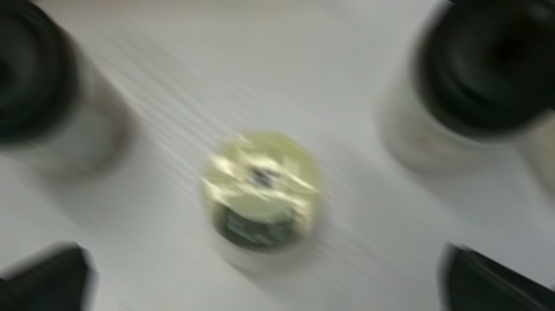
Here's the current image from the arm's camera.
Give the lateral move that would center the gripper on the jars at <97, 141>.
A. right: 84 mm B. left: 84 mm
B
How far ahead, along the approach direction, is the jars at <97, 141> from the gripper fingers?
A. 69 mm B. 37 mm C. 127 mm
C
